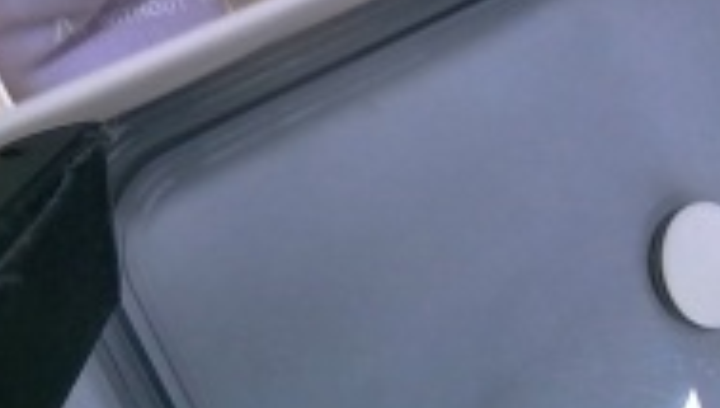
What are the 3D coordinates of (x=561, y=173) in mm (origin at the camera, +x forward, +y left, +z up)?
(222, -55, 8)

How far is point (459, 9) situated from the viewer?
214 millimetres

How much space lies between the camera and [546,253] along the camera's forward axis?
0.219 meters

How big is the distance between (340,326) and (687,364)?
0.104 m

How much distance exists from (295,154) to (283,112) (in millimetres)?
10

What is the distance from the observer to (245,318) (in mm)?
188

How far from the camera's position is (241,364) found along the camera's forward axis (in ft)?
0.615

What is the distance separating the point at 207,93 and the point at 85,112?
79mm

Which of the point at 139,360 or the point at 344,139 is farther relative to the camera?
the point at 344,139

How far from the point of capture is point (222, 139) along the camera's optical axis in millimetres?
188

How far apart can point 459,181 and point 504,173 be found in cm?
1.4

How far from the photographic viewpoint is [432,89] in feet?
0.687

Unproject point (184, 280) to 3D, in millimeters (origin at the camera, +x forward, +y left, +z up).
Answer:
(183, 38, -16)

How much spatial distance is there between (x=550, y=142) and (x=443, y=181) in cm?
3.5

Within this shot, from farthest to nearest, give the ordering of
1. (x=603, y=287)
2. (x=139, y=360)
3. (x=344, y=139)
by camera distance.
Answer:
(x=603, y=287)
(x=344, y=139)
(x=139, y=360)

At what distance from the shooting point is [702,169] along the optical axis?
0.241 metres

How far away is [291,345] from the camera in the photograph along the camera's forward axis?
0.192 m

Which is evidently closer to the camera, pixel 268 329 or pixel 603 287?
pixel 268 329

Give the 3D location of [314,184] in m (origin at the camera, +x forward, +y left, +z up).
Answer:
(0.196, 0.011, 0.005)

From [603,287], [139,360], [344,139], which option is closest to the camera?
[139,360]

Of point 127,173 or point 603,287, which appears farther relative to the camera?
point 603,287

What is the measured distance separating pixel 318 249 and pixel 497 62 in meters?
0.070

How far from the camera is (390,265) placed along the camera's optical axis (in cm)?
20.2
